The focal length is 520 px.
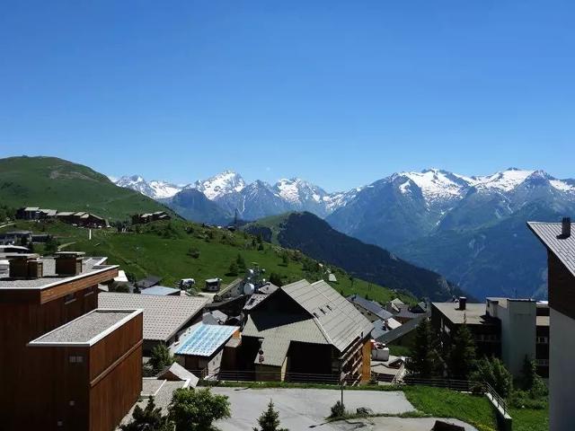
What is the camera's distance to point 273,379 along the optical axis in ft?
143

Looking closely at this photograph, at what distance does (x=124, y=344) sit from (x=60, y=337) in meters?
4.79

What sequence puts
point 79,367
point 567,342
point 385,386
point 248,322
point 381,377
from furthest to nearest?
point 381,377 > point 248,322 > point 385,386 > point 567,342 > point 79,367

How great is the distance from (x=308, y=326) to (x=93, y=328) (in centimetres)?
2530

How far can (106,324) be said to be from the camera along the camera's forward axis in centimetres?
2711

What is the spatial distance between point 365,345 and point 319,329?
13506 mm

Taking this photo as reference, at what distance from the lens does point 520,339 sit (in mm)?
72250

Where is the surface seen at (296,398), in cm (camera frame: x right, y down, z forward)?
(66, 1273, 3638)

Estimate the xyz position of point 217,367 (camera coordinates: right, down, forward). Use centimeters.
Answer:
(-611, 1336, 4581)

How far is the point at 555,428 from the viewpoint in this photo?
30109mm

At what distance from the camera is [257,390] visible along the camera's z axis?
3791 cm

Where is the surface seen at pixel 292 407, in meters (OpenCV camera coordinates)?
(0.32, 12.59, 34.28)

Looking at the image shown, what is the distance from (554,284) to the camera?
3083cm

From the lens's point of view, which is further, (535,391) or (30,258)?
(535,391)

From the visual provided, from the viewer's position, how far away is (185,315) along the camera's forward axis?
5209cm

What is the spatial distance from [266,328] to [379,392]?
13117 mm

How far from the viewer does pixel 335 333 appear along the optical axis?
48969 millimetres

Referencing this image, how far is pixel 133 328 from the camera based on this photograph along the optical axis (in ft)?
98.5

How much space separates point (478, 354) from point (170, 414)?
199ft

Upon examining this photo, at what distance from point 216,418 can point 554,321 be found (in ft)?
67.2

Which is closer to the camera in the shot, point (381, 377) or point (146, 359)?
point (146, 359)

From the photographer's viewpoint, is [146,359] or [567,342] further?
[146,359]

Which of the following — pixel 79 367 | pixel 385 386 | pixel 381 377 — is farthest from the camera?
pixel 381 377
